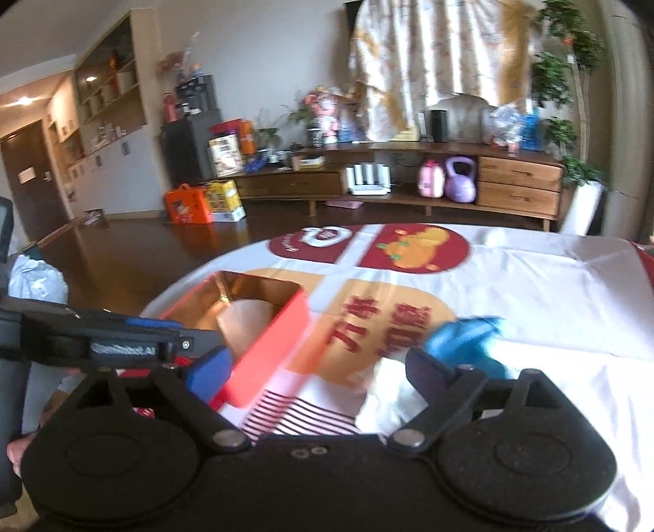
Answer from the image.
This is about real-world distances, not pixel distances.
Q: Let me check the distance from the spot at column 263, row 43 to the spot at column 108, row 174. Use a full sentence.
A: Going straight from the spot at column 263, row 43 to the spot at column 108, row 174 covers 250.1 centimeters.
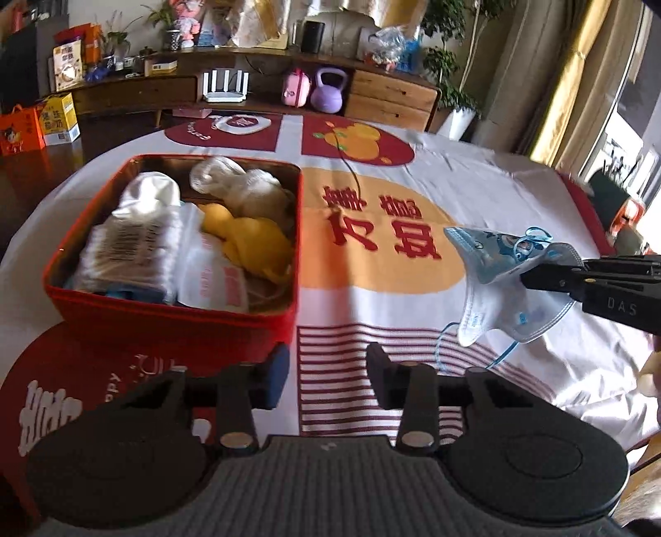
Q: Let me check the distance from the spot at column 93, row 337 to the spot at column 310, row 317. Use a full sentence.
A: Going straight from the spot at column 93, row 337 to the spot at column 310, row 317 covers 17.4 centimeters.
